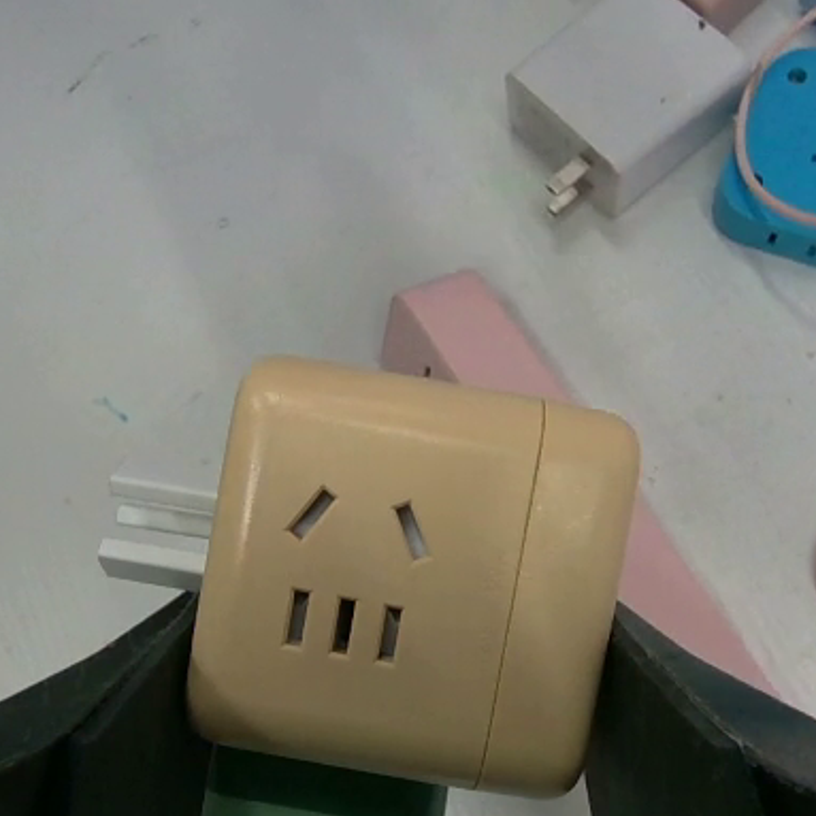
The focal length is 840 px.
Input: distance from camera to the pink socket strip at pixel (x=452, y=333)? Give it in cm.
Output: 23.2 centimeters
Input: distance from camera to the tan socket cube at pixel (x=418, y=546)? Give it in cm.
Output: 11.2 centimeters
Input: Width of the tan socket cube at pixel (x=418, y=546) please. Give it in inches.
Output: 2.1 inches
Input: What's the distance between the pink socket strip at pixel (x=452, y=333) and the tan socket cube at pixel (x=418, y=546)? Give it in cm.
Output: 13.2 centimeters
